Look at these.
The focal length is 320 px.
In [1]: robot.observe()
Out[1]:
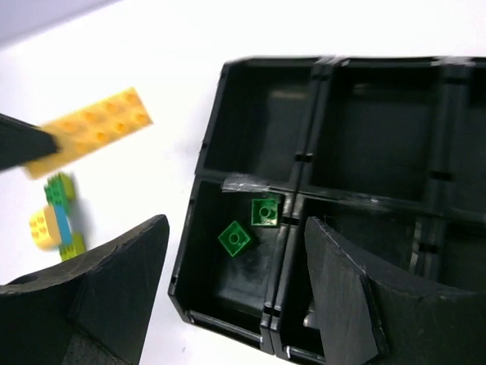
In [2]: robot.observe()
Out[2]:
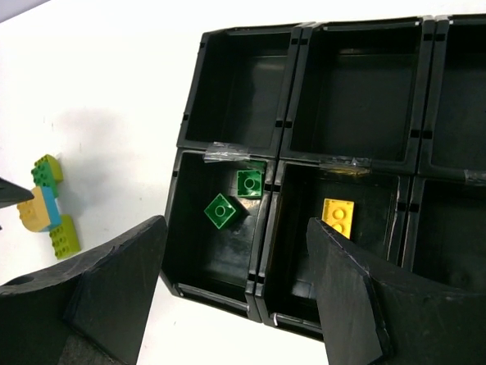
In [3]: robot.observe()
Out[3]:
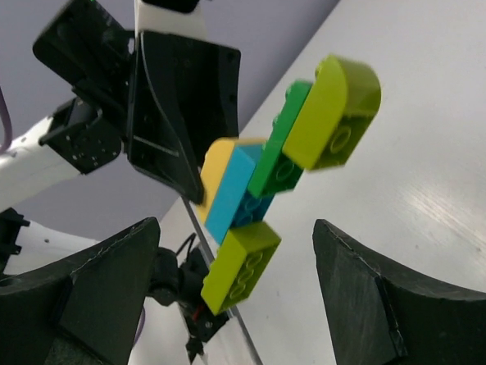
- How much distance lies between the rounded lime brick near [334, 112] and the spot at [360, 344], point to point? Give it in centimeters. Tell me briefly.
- ~8.4 cm
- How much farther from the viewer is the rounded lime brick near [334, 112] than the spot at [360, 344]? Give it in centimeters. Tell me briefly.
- 4.3 cm more distance.
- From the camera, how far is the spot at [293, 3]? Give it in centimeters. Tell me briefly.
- Around 74.0 cm.
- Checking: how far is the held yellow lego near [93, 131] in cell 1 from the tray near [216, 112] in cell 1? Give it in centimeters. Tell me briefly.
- About 16.6 cm.
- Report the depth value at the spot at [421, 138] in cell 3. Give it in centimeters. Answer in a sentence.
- It's 44.6 cm away.
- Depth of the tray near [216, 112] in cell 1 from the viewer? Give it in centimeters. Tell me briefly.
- Depth: 37.4 cm.
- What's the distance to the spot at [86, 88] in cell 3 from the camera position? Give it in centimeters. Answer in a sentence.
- The depth is 28.9 cm.
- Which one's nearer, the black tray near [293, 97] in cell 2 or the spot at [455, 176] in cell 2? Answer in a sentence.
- The spot at [455, 176] in cell 2 is nearer.
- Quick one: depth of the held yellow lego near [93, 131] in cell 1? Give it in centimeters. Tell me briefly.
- 23.4 cm.
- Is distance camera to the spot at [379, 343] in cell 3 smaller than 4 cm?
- no
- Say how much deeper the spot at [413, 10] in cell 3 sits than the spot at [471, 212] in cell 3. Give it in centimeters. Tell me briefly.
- Around 18.8 cm deeper.
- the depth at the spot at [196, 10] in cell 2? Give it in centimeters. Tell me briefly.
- Maybe 49.0 cm.
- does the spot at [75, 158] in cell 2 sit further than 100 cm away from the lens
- no
